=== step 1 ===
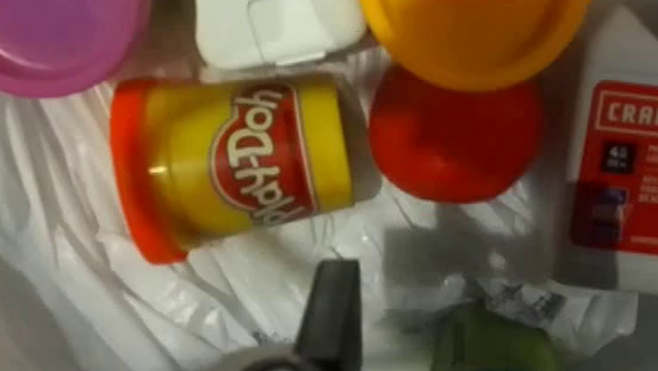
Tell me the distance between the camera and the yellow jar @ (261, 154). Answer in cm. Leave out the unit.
22.0
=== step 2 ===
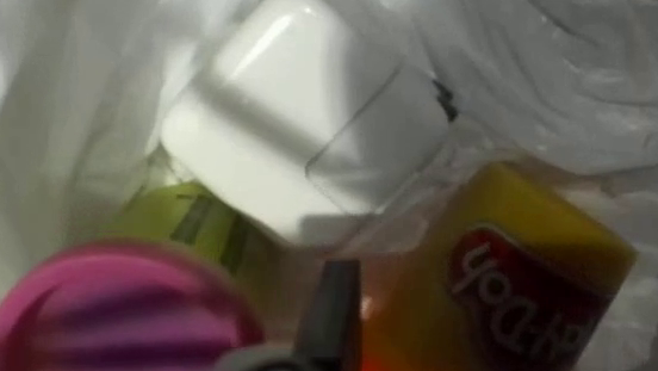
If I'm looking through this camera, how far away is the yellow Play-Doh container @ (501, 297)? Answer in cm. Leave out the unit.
16.3
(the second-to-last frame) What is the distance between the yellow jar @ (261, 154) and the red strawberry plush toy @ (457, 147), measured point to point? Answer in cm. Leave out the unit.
4.8
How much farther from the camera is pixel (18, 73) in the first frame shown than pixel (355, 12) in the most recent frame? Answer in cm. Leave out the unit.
3.6
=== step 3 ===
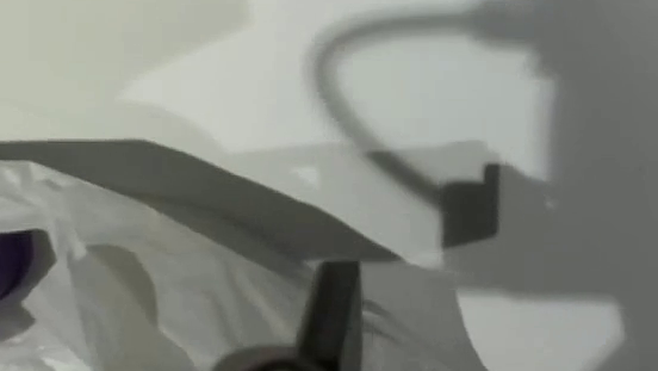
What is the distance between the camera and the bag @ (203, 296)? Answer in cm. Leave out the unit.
21.9
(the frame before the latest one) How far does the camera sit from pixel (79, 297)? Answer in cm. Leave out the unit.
16.0
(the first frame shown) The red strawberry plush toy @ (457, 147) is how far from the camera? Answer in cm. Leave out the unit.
21.4
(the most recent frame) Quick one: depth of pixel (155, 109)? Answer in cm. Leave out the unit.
28.8
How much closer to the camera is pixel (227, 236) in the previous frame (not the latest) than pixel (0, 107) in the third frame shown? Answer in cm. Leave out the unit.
11.4
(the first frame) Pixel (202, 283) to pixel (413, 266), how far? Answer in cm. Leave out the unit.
6.4
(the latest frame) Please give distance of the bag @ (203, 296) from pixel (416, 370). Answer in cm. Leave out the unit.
10.0
